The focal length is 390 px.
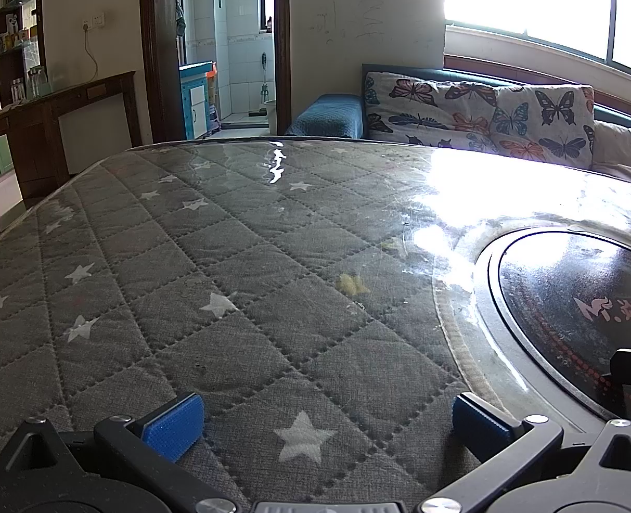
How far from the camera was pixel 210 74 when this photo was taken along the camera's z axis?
3217 mm

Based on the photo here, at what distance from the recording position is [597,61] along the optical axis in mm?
2004

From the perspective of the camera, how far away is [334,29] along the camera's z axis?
175.1 cm

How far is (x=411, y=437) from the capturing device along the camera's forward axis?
14.2cm

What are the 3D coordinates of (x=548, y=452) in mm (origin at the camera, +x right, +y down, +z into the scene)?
(56, 45, 71)

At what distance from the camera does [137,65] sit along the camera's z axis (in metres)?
1.94

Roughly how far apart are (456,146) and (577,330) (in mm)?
1543

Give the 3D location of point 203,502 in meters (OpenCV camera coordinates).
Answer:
(-0.021, 0.044, 0.058)

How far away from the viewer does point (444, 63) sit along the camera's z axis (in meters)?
1.91

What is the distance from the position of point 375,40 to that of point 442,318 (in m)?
1.93

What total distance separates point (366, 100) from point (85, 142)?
174.0cm

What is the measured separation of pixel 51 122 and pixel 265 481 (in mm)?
2003

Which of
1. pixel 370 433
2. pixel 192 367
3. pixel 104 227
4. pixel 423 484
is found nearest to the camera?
pixel 423 484

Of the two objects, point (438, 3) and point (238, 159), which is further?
point (438, 3)

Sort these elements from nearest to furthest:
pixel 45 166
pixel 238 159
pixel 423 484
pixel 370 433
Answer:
pixel 423 484, pixel 370 433, pixel 238 159, pixel 45 166

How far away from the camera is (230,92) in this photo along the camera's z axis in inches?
149.61

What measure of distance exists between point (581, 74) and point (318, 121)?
208.4 cm

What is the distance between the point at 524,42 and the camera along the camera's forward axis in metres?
2.00

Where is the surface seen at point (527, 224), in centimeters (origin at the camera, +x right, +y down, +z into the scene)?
(19.4, -3.4, 31.9)

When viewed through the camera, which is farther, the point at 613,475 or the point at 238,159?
the point at 238,159

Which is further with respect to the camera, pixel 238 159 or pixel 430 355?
pixel 238 159

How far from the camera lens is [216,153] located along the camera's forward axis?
49.4 cm

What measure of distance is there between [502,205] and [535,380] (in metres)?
0.23
